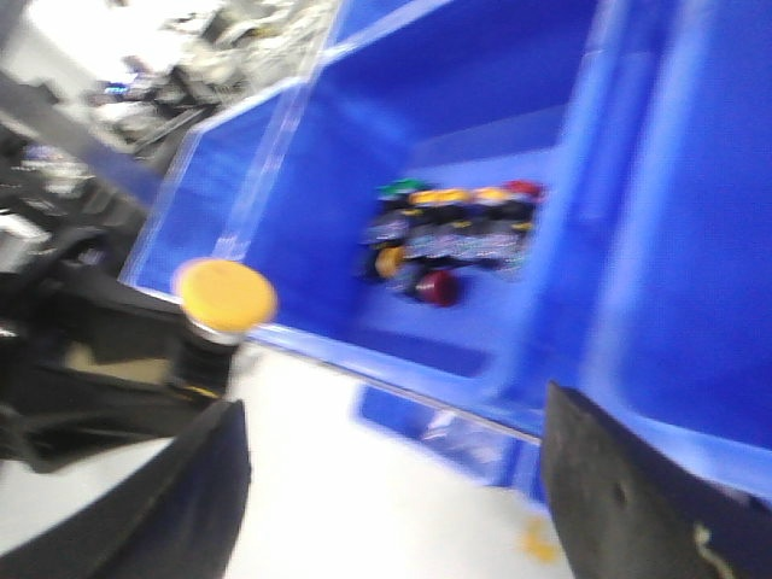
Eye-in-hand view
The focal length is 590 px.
### To pick up the yellow button seen at (x=226, y=296), how wide is it across?
Measured across, the yellow button seen at (x=226, y=296) comes to 3.8 cm.

### Estimate the camera's range to the yellow button seen at (x=226, y=296).
The scene depth at the yellow button seen at (x=226, y=296) is 23.5 cm.

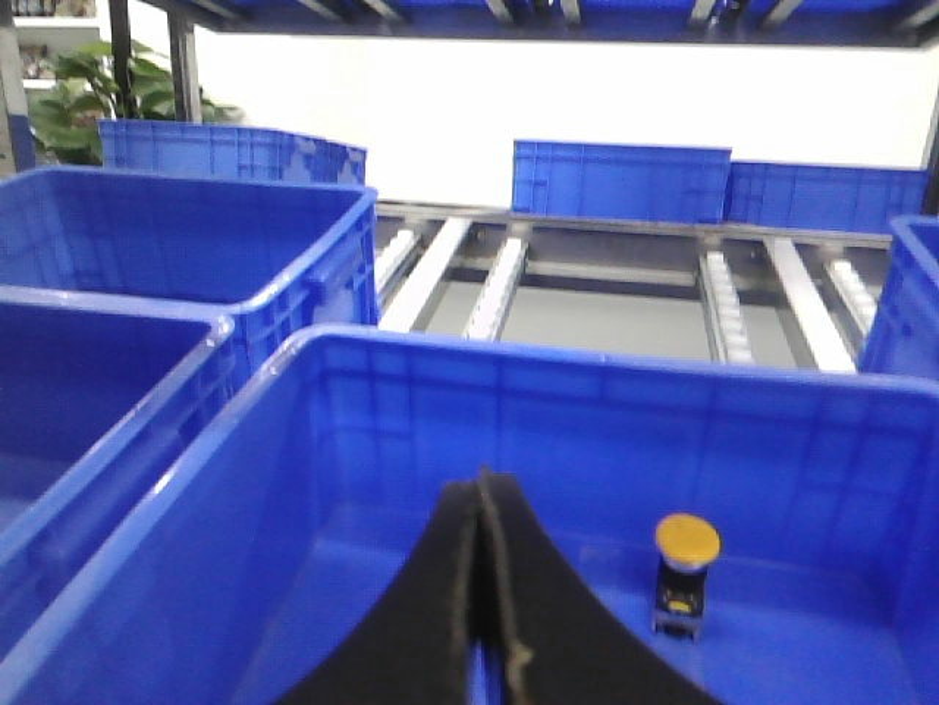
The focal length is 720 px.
### Estimate the camera's range to the yellow button seen at (x=685, y=539).
The scene depth at the yellow button seen at (x=685, y=539) is 44.4 cm.

